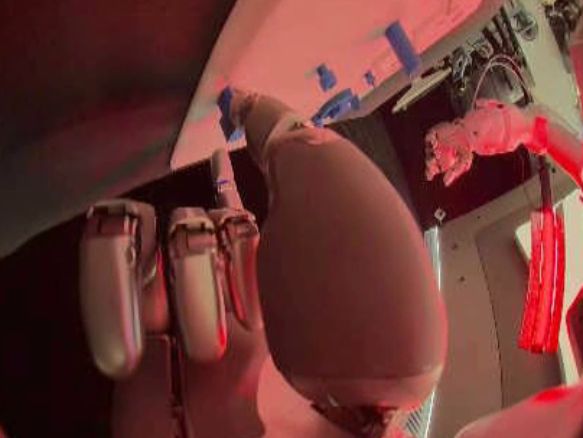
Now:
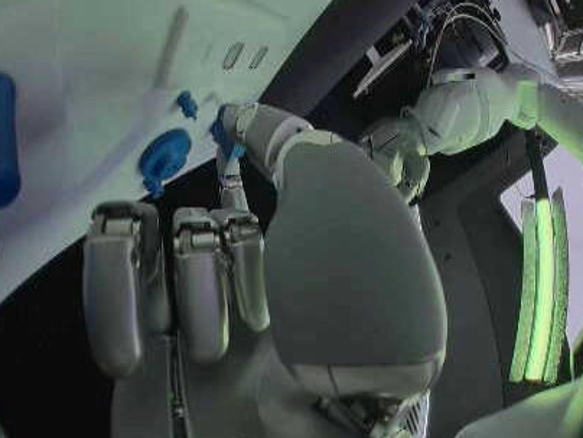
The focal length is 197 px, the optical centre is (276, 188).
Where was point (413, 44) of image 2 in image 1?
[451, 72]
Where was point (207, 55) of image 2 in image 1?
[391, 57]
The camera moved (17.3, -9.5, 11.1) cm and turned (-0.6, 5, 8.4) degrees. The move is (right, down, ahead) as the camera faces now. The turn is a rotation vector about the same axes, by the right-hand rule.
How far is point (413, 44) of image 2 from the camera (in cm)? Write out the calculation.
In image 1: (451, 72)
Lens distortion: too large to triangulate
Estimated depth ≈ 100.7 cm
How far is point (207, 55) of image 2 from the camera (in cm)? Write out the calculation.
In image 1: (391, 57)
Lens distortion: too large to triangulate
Estimated depth ≈ 13.0 cm
